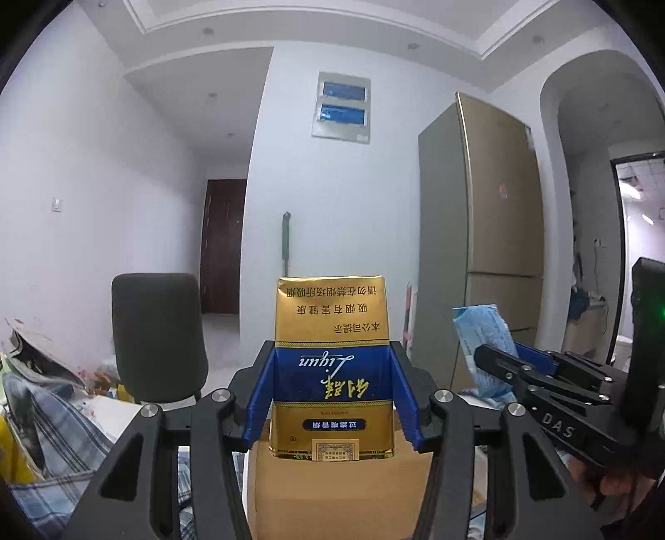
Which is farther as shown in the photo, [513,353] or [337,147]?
[337,147]

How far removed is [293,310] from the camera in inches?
4.83

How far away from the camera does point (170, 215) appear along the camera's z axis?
257.1 cm

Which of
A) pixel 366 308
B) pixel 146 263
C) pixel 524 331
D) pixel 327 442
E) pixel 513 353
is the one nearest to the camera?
pixel 327 442

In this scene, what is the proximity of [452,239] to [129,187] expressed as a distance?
2488 mm

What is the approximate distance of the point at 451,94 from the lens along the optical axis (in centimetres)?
134.5

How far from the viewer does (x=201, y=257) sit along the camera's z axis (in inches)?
145.51

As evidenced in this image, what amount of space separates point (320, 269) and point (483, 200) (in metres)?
0.851

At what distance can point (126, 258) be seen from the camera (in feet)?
5.732

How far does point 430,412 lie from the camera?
7.2cm

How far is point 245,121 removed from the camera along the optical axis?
7.707 feet

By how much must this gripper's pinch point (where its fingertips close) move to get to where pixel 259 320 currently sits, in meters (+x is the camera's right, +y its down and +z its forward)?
(-0.380, 0.171, 1.153)

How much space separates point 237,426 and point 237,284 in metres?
3.974

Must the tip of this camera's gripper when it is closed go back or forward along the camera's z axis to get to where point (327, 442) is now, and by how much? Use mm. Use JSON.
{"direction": "back", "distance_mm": 32}

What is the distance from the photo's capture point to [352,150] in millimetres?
1286

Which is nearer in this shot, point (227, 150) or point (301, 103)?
point (301, 103)

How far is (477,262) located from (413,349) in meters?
0.688

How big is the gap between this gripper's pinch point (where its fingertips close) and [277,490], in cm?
20.2

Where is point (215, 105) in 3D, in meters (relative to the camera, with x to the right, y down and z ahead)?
(-1.176, -1.762, 1.928)

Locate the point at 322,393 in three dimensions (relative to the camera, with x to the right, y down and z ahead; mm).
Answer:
(-4, 51, 108)

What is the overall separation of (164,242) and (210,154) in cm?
168.5

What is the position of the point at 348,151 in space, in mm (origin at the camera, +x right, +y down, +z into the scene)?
(87, -711, 1284)

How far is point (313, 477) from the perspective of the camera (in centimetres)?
21.9

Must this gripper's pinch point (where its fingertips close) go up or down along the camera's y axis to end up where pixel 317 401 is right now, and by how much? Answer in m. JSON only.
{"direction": "down", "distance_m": 0.020}

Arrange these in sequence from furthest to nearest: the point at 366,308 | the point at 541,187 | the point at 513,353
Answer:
the point at 541,187, the point at 513,353, the point at 366,308

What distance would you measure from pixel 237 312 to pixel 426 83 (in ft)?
12.411
